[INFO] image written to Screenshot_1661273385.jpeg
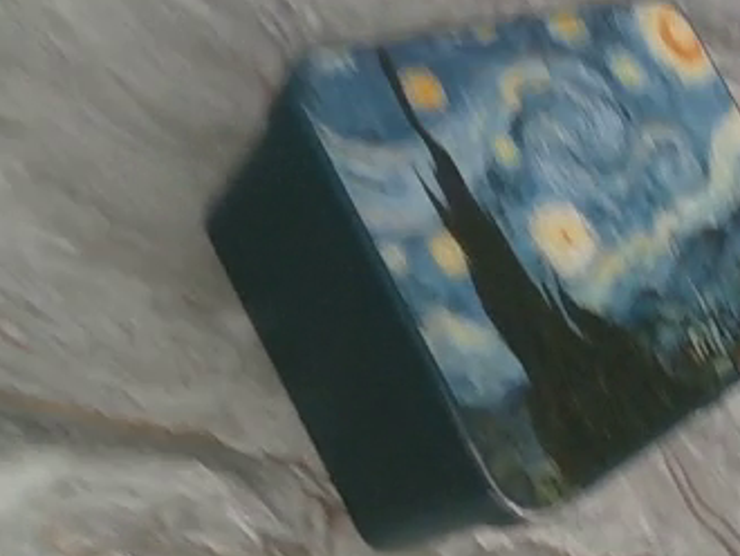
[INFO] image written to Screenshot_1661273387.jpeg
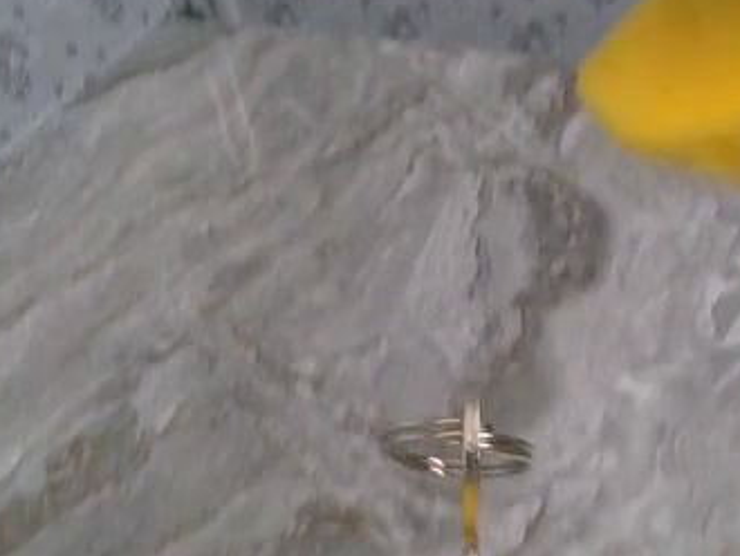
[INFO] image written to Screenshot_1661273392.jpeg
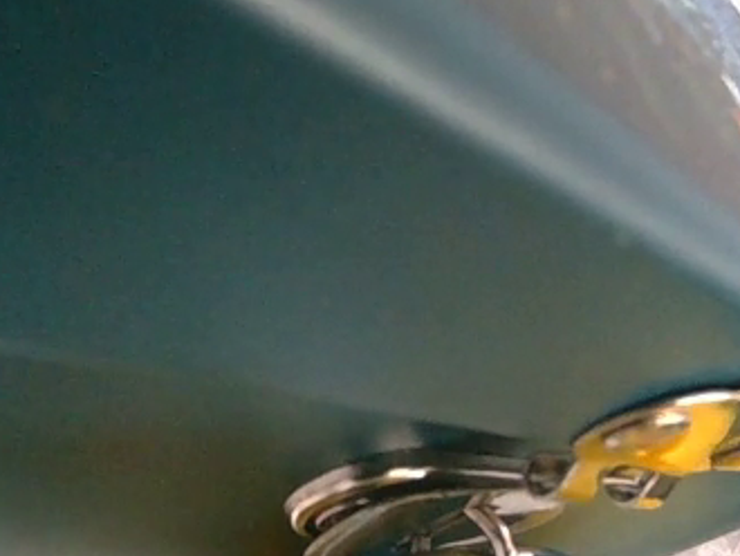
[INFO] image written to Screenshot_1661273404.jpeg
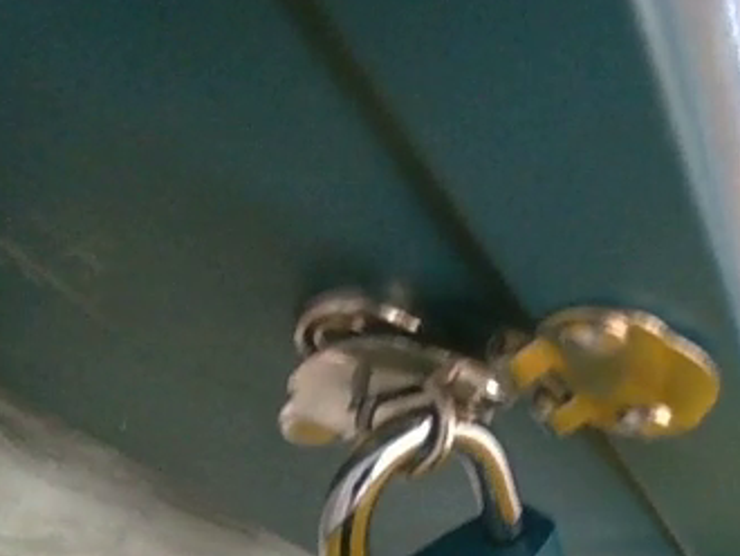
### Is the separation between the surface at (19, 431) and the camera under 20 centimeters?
Yes.

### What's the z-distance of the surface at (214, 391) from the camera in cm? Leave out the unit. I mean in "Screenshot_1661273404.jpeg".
9.9

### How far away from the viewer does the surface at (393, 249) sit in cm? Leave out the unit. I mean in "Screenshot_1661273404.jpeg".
6.8

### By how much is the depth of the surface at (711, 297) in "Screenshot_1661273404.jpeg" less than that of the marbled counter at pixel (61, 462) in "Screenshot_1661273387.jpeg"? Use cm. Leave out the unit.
36.3

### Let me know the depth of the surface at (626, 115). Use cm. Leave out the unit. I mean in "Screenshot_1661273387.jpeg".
11.3

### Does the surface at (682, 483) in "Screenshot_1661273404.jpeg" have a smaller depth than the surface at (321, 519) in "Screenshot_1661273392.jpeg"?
No.

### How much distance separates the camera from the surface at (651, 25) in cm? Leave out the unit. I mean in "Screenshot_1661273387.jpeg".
11.7

